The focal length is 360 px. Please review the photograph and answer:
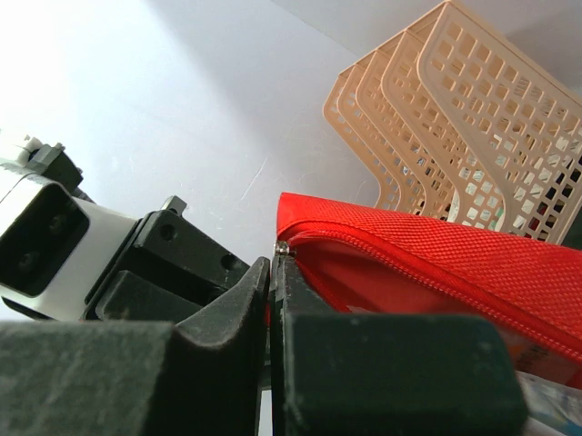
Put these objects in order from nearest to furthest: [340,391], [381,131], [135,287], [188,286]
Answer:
1. [340,391]
2. [135,287]
3. [188,286]
4. [381,131]

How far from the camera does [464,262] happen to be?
11.1cm

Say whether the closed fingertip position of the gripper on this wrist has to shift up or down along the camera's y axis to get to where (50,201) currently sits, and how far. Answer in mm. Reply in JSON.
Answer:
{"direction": "up", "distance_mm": 25}

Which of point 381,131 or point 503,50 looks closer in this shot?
point 503,50

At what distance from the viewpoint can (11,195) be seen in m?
0.13

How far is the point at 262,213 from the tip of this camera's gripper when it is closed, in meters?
0.59

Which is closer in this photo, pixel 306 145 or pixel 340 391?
pixel 340 391

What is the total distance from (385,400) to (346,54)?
2.549 feet

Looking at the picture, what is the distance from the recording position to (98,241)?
17.1cm

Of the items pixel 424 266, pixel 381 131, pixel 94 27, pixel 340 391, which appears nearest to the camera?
pixel 340 391

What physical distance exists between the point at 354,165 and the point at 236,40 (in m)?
0.34

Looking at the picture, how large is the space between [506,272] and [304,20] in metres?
0.71

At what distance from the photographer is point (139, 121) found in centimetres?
66.1

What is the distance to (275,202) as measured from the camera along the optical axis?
28.91 inches

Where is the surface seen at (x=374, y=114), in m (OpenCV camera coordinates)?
(0.121, -0.156, 0.523)

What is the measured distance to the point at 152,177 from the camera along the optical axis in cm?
68.1

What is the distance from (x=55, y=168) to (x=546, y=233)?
502 millimetres

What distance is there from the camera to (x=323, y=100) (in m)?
0.72

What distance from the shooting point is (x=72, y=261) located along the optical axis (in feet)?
0.53

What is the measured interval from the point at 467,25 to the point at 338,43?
390 millimetres

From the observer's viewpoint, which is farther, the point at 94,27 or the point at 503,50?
the point at 94,27

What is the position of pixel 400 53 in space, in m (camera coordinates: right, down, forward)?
(0.133, -0.205, 0.433)

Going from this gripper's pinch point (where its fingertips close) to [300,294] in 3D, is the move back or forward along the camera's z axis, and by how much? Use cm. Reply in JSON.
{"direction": "back", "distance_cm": 5.2}

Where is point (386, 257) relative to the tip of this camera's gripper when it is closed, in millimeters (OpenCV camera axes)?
(39, -5, -31)

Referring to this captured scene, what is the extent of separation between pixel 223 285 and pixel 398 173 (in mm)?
525

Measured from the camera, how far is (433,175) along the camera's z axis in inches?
21.94

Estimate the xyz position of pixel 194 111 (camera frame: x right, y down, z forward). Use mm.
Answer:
(-185, -209, 676)
